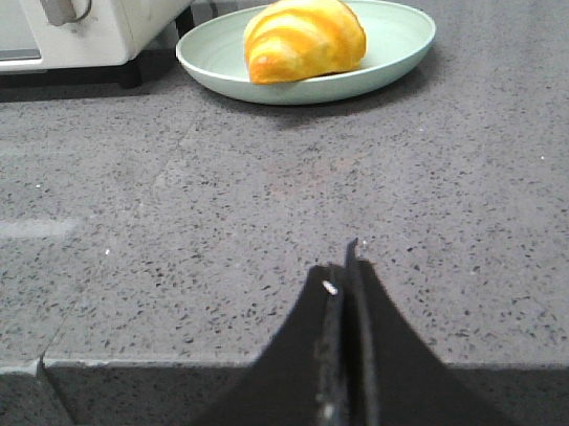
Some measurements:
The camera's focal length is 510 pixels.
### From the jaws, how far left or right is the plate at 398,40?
1.9 inches right.

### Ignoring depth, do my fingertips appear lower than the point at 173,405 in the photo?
No.

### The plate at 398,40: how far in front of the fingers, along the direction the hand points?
13.1 inches.

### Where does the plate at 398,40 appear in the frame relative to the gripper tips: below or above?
Above.

